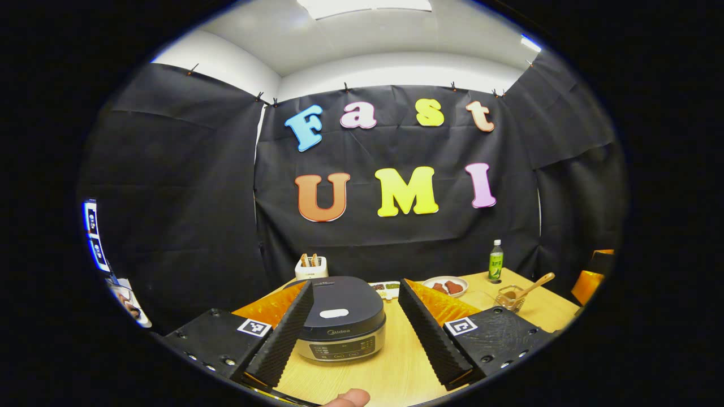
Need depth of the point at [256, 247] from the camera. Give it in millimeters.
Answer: around 881 mm
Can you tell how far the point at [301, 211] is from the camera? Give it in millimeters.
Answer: around 912 mm
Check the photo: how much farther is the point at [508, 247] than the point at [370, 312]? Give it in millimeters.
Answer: around 497 mm
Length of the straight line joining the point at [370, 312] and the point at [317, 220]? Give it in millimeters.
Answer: around 709 mm
